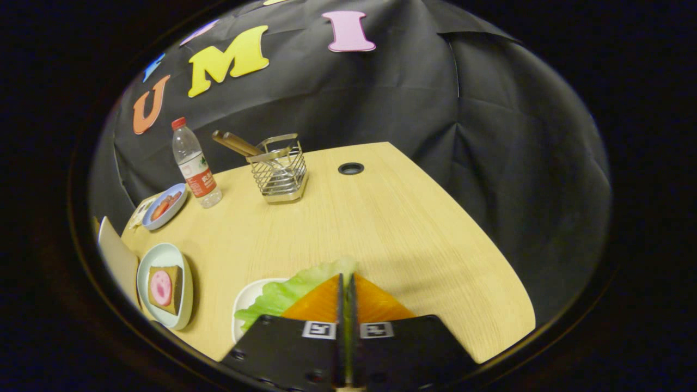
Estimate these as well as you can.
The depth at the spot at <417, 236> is 9.1 inches.
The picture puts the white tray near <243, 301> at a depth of 5.3 inches.
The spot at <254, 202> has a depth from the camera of 12.8 inches.
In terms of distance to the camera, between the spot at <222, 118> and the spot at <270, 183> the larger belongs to the spot at <222, 118>.
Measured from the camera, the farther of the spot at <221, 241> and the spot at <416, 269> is the spot at <221, 241>.
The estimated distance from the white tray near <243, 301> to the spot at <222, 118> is 26.9 inches.
